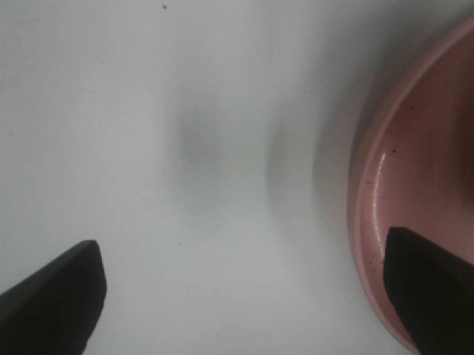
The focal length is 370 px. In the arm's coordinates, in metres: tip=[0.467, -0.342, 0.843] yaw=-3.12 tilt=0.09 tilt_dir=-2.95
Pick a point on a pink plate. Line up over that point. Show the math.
Pink plate: pixel (415, 163)
Where the gripper would land: (227, 180)
Error right in the picture ≈ 0.099 m
Error up in the picture ≈ 0.010 m
Picture right, in the arm's axes = (cos(yaw), sin(yaw)) = (cos(-3.12), sin(-3.12)) = (-1.000, -0.022)
Picture up, in the arm's axes = (-sin(yaw), cos(yaw)) = (0.022, -1.000)
Move = error right × picture right + error up × picture up = 0.099 × (-1.000, -0.022) + 0.010 × (0.022, -1.000) = (-0.099, -0.012) m
Target = tip + move = (0.467, -0.342) + (-0.099, -0.012) = (0.368, -0.354) m
Distance to move = √((-0.099)² + (-0.012)²) = 0.100 m
Lined up before moving (within 0.02 m)? 0.100 ≥ 0.02, so no
